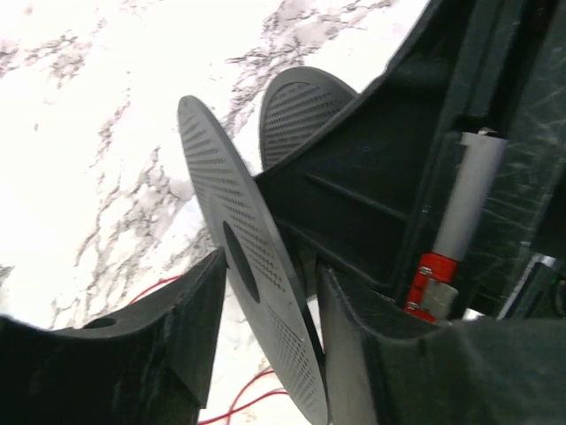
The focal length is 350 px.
[request] Which sits further from the lens, pixel <117, 297> or pixel <470, 68>?
[reply] Pixel <117, 297>.
[request] Which sits further from the lens, pixel <250, 400> or pixel <496, 165>?
[reply] Pixel <250, 400>.
[request] Would you say pixel <487, 51> lies more than 30 millimetres from where the camera is?
[reply] Yes.
[request] Estimate the distance from the camera to pixel <439, 18>. No need to be exact.
[reply] Approx. 87 millimetres.
[request] From where this photo was taken, how far away is pixel <435, 213>? No need to be exact.
[reply] Approx. 83 millimetres.
